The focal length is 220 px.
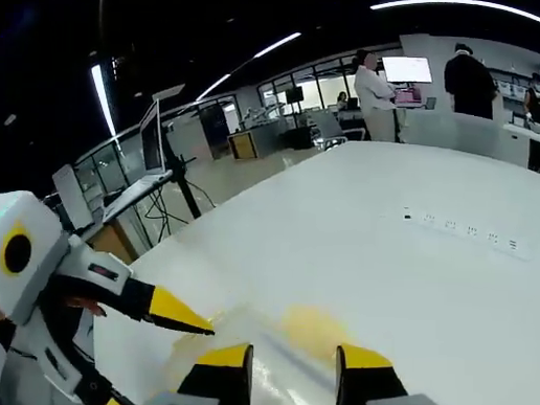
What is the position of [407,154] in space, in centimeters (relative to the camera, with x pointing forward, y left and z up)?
(68.0, -48.9, 19.6)

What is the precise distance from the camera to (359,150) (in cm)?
85.1

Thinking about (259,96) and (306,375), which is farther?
(259,96)

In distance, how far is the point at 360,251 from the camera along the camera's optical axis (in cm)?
30.0

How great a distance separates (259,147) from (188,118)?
2.532 m

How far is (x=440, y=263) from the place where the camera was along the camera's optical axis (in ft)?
0.738

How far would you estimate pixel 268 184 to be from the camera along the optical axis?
2.299ft

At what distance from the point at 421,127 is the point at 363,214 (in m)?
0.651

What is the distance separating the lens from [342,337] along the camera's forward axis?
0.186 m

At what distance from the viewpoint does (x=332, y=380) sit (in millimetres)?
146

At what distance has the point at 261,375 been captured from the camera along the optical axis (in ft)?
0.560

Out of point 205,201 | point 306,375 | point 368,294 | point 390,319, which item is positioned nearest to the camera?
point 306,375

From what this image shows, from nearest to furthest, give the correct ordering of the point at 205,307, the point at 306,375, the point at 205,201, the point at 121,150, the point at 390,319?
the point at 306,375
the point at 390,319
the point at 205,307
the point at 205,201
the point at 121,150

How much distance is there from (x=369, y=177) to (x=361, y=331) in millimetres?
452

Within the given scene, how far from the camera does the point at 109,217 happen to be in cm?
50.9

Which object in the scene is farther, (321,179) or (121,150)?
(121,150)

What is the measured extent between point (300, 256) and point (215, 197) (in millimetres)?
2820

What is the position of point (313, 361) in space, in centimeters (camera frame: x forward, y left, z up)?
(17.1, -4.0, -15.4)

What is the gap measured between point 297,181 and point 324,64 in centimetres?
480.5

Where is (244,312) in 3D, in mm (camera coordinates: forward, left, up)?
(257, 36, -139)

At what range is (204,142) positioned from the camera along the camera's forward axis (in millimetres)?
5824

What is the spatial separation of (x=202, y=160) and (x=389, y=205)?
6001mm

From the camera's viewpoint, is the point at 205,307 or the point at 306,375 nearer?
the point at 306,375
